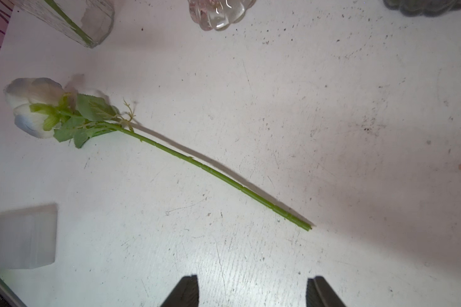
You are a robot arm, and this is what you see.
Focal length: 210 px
| fingertips → the white rose near (33, 106) | 37.8 centimeters |
